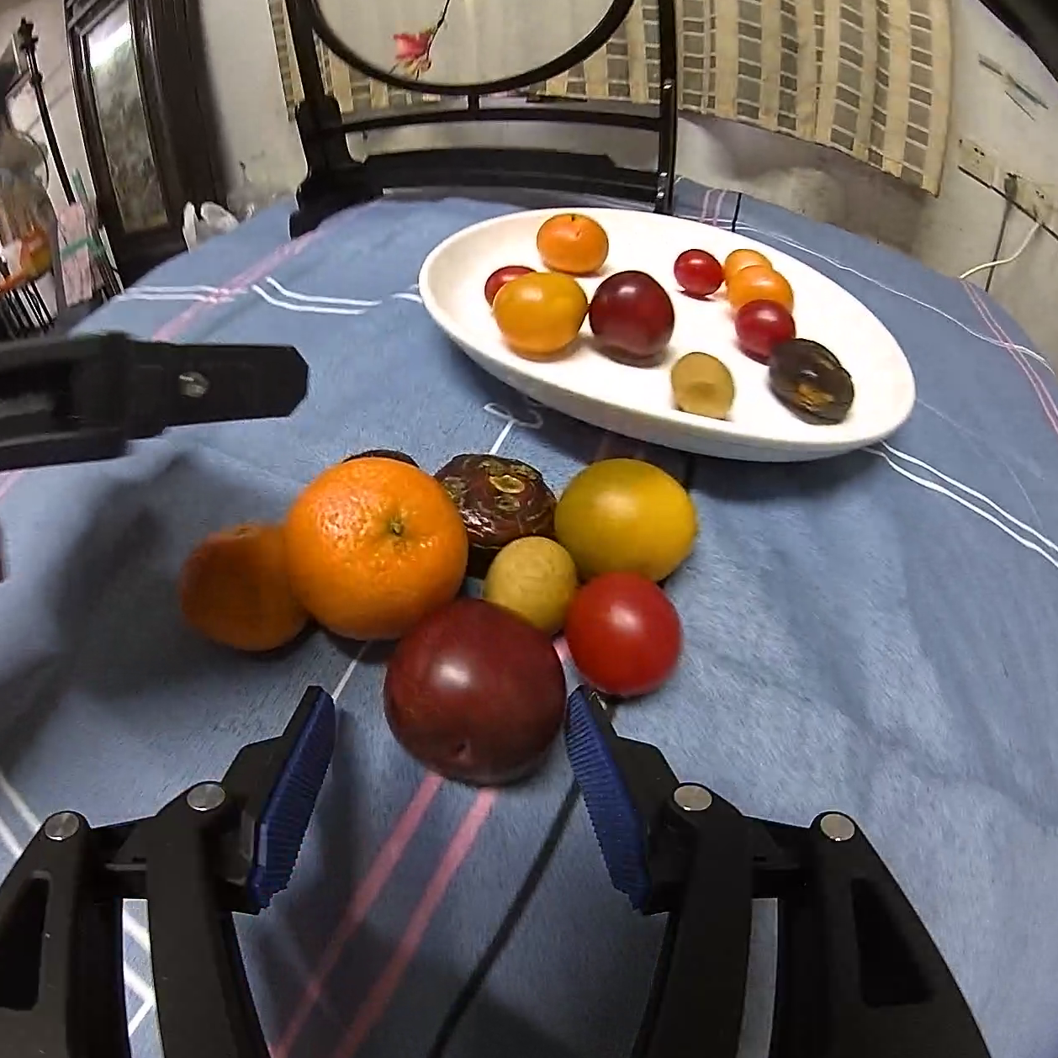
If this photo were mirrored horizontally, which would appear on the right, the tangerine at pixel (376,537) or the dark wrinkled fruit at pixel (806,374)?
The tangerine.
After a left-right flip of the image, is the dark wrinkled fruit at pixel (806,374) to the right or left of the tangerine at pixel (376,537)?
Left.
